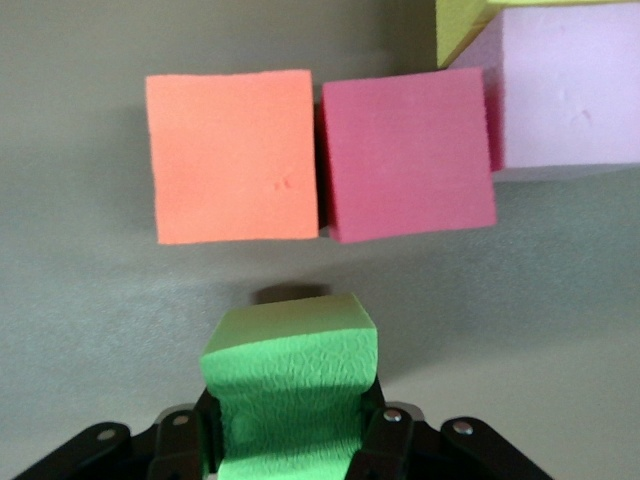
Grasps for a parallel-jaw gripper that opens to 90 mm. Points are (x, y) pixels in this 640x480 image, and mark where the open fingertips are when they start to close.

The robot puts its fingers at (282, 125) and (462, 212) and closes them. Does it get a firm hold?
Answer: No

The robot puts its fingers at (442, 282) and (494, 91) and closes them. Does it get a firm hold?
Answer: No

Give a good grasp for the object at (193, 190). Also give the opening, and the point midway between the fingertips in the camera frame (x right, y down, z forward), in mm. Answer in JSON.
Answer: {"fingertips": [[317, 72], [325, 264]], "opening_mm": 84, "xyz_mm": [0, -32, 169]}

